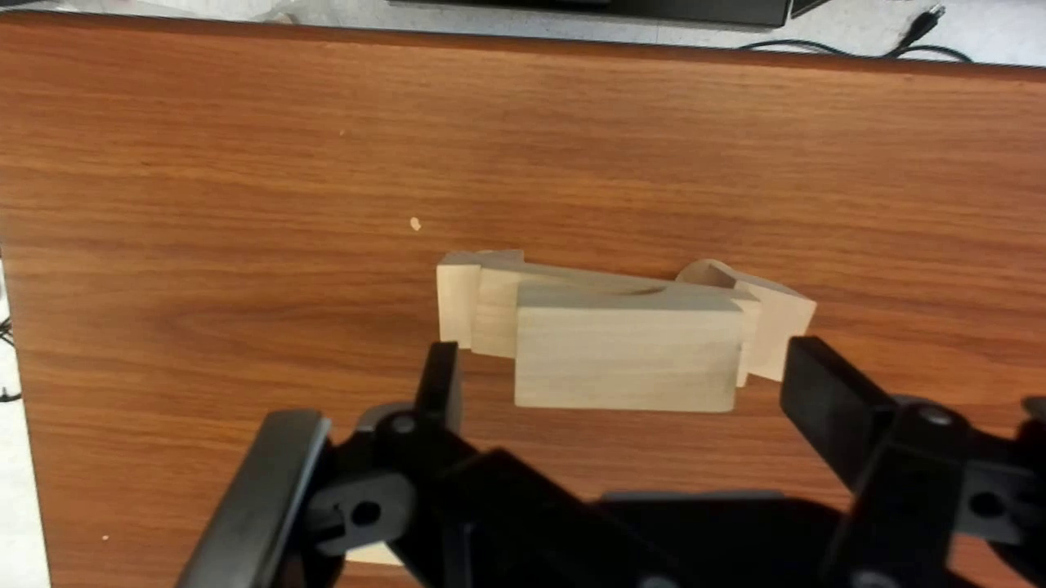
A gripper closing on the block at [626, 352] needs an opening of about 4cm.
